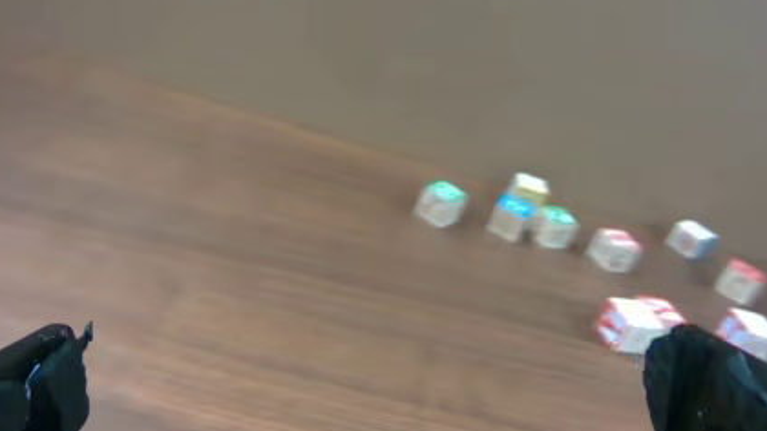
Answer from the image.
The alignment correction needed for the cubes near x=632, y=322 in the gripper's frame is 192 mm right and 243 mm down.
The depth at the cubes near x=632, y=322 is 445 mm.
